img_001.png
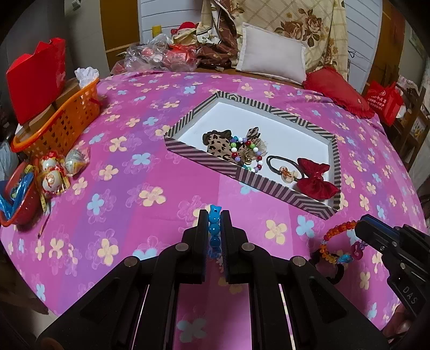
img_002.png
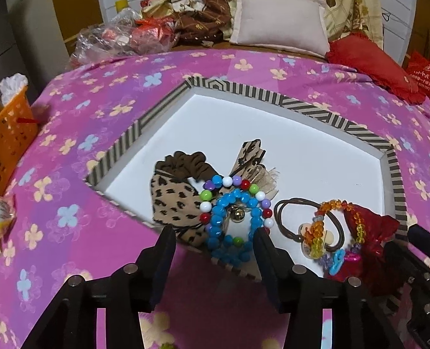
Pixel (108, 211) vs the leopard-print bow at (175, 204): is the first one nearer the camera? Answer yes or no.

no

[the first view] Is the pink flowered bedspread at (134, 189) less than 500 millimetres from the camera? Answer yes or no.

yes

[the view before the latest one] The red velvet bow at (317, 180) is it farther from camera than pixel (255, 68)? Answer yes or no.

no

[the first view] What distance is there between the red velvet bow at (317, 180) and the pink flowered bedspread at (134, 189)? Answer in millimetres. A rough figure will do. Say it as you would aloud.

three hundred eighteen millimetres

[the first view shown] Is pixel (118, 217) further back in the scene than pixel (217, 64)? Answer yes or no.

no

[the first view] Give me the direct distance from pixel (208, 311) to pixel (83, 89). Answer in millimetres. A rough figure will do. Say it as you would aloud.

five hundred thirty-eight millimetres

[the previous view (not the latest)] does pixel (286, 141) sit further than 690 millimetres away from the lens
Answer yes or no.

no

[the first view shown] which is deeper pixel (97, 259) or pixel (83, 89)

pixel (83, 89)

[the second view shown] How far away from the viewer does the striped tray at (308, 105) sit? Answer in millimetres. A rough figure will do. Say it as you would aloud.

two hundred thirty-four millimetres

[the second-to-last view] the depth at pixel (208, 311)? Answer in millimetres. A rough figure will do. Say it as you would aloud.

one hundred fifty-three millimetres

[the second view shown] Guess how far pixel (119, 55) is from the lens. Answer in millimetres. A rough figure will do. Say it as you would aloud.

five hundred thirty-nine millimetres

